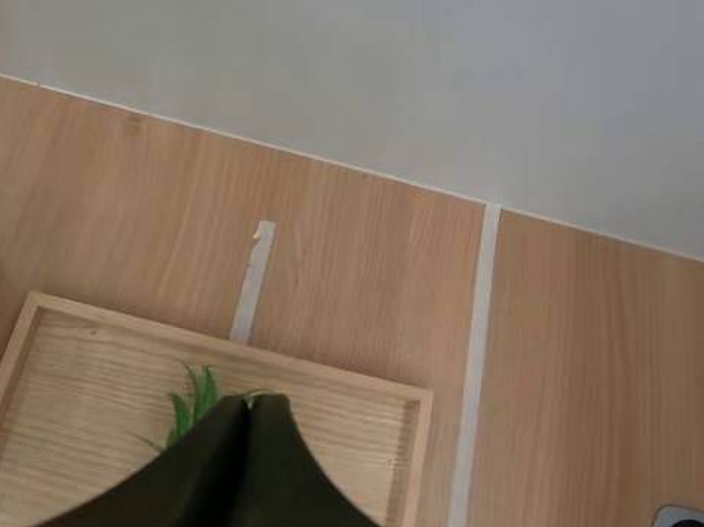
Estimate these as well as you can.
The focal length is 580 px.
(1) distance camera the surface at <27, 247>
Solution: 369 millimetres
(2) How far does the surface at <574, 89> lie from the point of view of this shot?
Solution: 300 millimetres
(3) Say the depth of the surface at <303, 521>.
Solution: 65 millimetres
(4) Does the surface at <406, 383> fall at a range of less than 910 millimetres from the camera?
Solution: yes
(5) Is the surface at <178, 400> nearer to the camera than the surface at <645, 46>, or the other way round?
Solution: the surface at <645, 46>
